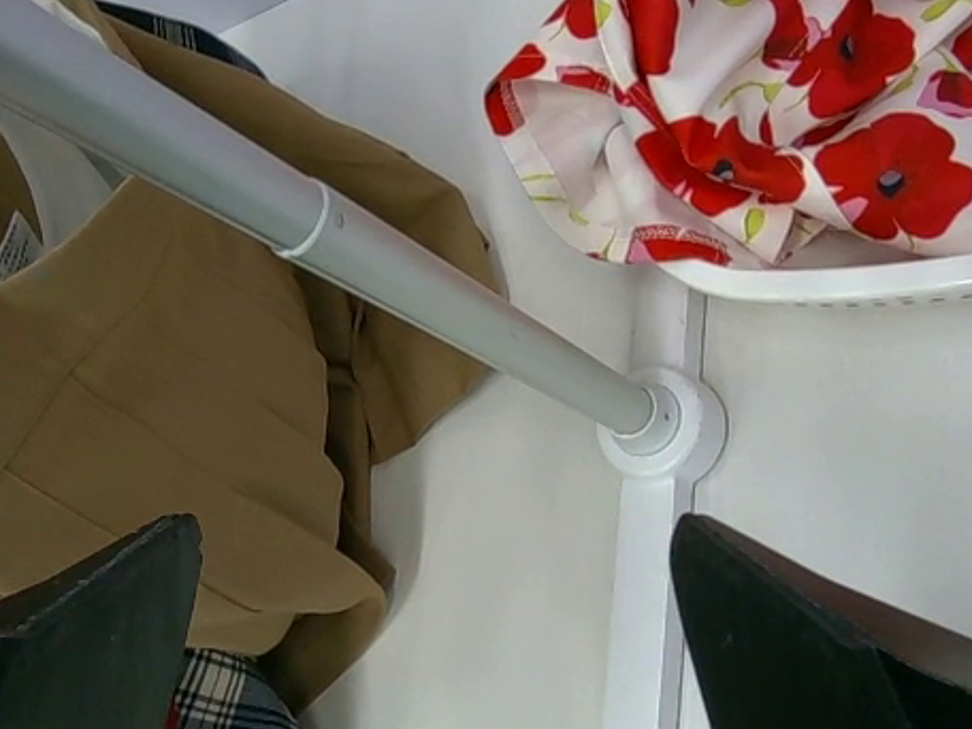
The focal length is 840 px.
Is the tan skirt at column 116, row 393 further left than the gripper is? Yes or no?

Yes.

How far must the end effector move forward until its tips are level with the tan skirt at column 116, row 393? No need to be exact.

About 13 cm.

